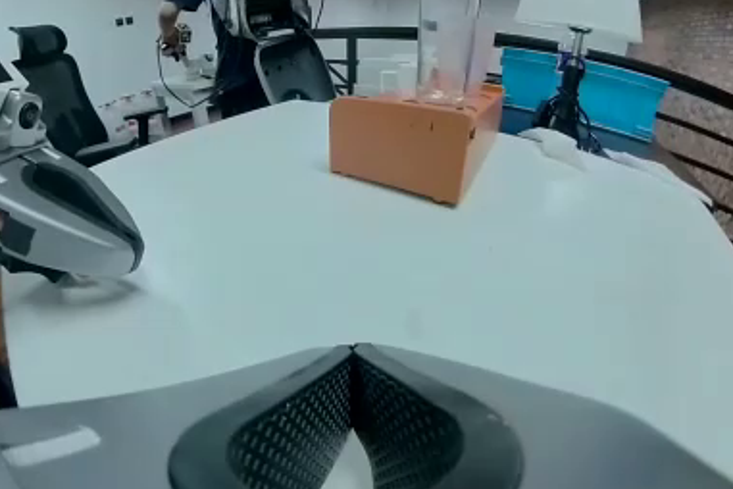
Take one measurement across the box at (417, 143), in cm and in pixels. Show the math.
Physical size ≈ 8.5 cm
Edge pixels: (415, 101), (421, 196)
Apparent size = √((421 - 415)² + (196 - 101)²) = 95 px
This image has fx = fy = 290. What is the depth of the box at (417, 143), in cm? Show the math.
Distance from the camera = focal length × physical size / apparent size = 290 × 8.5 / 95 = 25.9 cm
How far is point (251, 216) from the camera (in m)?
0.248
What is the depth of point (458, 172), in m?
0.238
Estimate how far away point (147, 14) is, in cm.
263.2
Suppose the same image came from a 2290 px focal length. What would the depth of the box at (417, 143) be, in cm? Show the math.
Distance from the camera = focal length × physical size / apparent size = 2290 × 8.5 / 95 = 204.9 cm
